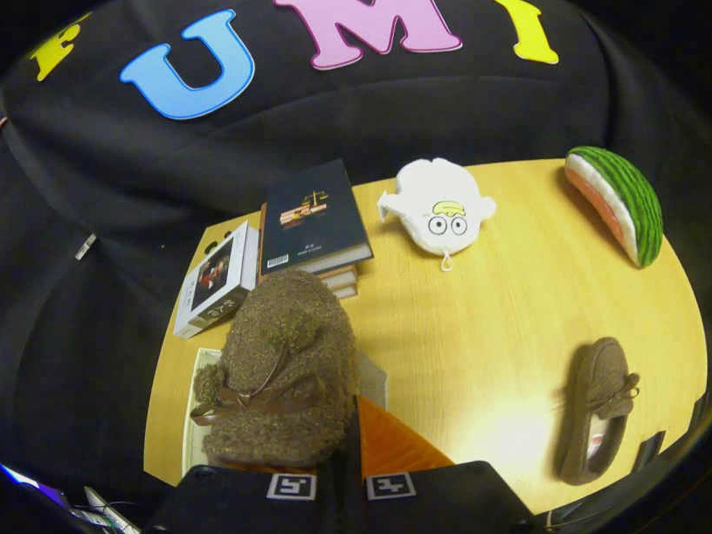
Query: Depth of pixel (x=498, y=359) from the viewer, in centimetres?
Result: 34.0 centimetres
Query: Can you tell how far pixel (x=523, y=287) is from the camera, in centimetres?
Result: 39.3 centimetres
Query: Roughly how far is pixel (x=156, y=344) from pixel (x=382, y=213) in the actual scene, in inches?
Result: 34.4 inches
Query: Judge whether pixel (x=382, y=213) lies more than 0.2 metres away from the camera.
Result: Yep
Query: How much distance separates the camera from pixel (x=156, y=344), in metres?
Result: 0.770 metres
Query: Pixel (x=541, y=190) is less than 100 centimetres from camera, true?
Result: Yep
